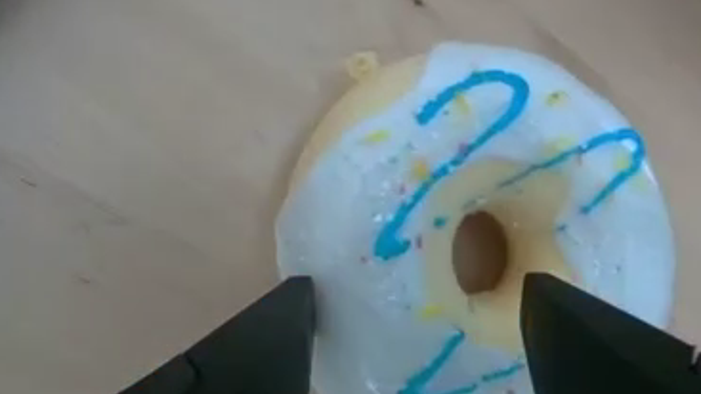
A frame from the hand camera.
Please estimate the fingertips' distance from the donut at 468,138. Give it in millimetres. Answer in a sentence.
The gap between the jaw tips and the donut at 468,138 is about 30mm.
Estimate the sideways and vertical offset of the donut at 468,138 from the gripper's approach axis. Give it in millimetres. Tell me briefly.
Move the gripper 9mm right and 25mm up.
